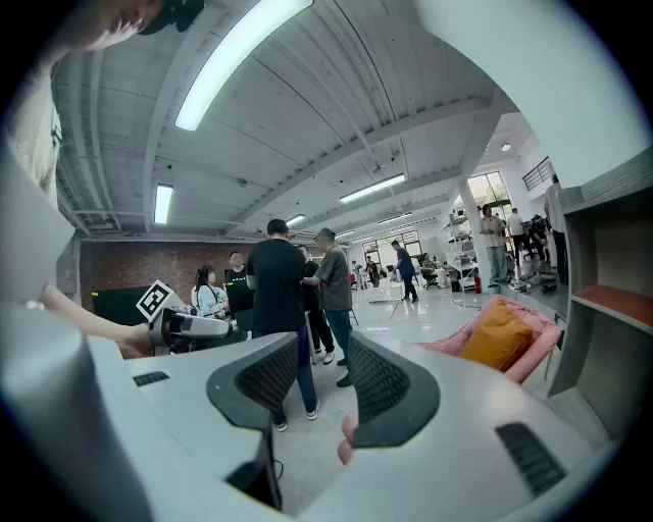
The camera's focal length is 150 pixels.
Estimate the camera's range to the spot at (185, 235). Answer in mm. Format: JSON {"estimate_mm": 2988}
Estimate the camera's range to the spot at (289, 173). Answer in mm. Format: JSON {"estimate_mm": 2282}
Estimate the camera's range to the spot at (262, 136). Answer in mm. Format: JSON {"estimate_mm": 1446}
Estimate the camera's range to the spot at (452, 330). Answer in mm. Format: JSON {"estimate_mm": 1748}
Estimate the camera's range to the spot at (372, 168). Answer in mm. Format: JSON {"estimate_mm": 2468}
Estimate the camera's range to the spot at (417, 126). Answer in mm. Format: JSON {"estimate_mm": 1319}
